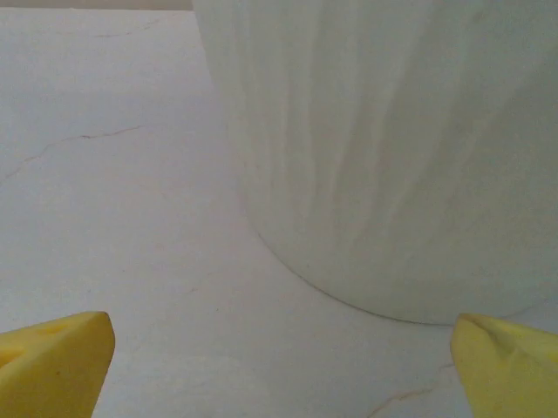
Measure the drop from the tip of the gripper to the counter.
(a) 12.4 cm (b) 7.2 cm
(b)
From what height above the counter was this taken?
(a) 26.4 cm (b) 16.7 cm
(b)
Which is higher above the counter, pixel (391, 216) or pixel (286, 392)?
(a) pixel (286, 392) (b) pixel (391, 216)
(b)
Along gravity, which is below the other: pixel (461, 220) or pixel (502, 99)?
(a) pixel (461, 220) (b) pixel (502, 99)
(a)
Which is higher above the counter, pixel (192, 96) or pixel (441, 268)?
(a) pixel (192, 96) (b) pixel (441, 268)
(b)
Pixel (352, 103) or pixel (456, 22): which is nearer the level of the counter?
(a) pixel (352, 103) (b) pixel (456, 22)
(a)
